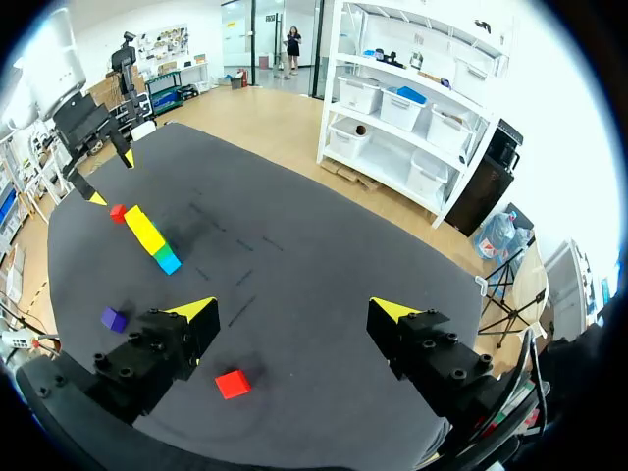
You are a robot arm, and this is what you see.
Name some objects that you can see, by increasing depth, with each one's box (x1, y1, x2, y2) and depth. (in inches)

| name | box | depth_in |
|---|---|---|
| red cube | [215, 370, 251, 399] | 7.0 |
| yellow block | [124, 205, 166, 256] | 9.1 |
| green cube | [154, 243, 174, 262] | 10.4 |
| white storage shelf | [336, 53, 492, 118] | 29.8 |
| white plastic bin | [427, 106, 472, 156] | 36.6 |
| white plastic bin | [380, 88, 426, 131] | 40.4 |
| white storage shelf | [330, 103, 466, 171] | 41.8 |
| white plastic bin | [339, 76, 382, 114] | 44.1 |
| white plastic bin | [406, 148, 448, 197] | 46.8 |
| white plastic bin | [330, 118, 372, 159] | 56.4 |
| white storage shelf | [323, 142, 444, 215] | 58.6 |

